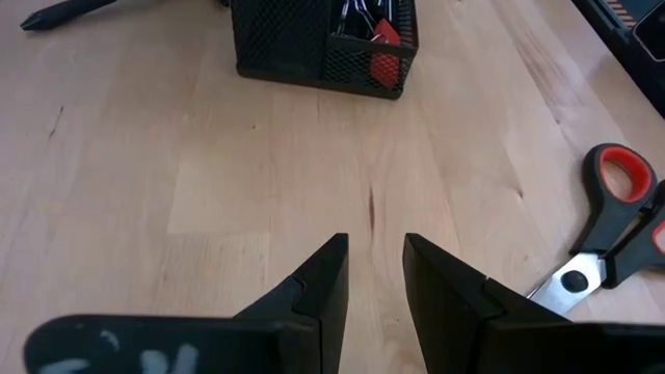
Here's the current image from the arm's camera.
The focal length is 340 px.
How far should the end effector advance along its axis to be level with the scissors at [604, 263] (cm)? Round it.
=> 4 centimeters
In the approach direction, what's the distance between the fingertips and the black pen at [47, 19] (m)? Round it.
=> 0.14 meters
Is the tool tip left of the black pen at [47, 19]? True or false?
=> False
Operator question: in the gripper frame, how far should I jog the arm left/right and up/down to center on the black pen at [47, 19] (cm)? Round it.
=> 19 centimeters to the left, 8 centimeters up
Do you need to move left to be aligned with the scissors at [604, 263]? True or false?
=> False
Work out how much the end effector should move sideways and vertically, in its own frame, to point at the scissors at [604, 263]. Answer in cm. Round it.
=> 12 centimeters to the right, 3 centimeters down
